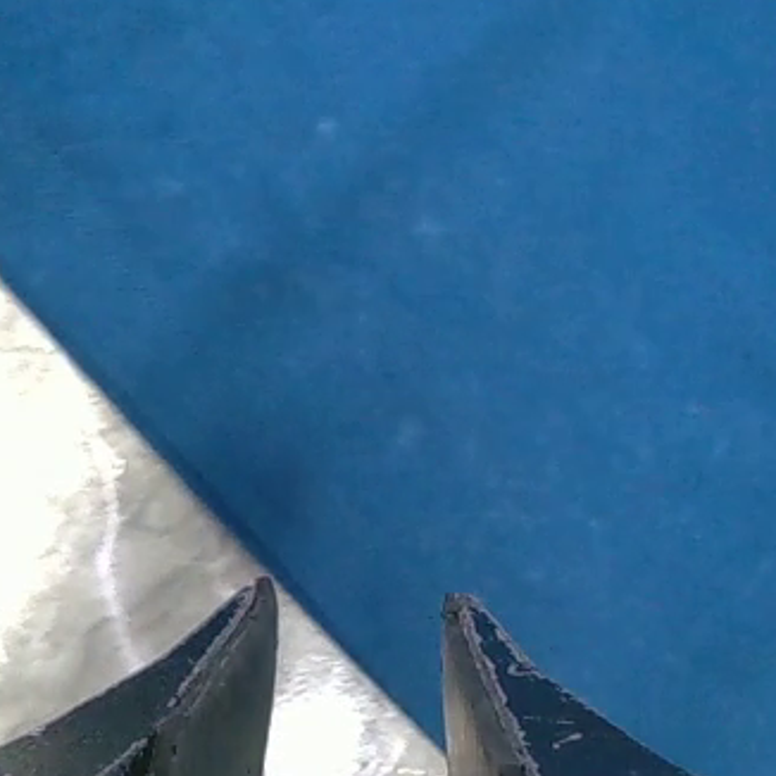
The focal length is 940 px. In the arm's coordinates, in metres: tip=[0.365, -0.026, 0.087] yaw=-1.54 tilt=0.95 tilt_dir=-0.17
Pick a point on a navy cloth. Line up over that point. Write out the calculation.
Navy cloth: pixel (670, 293)
Where the gripper would land: (284, 589)
Error right in the picture ≈ 0.105 m
Error up in the picture ≈ 0.081 m
Picture right, in the arm's axes = (cos(yaw), sin(yaw)) = (cos(-1.54), sin(-1.54)) = (0.031, -1.000)
Picture up, in the arm's axes = (-sin(yaw), cos(yaw)) = (1.000, 0.031)
Move = error right * picture right + error up * picture up = 0.105 * (0.031, -1.000) + 0.081 * (1.000, 0.031) = (0.084, -0.102) m
Target = tip + move = (0.365, -0.026) + (0.084, -0.102) = (0.449, -0.128) m
Length of the move = sqrt(0.084^2 + (-0.102)^2) = 0.132 m
Lined up to begin with (within 0.02 m)? 0.132 >= 0.02, so no
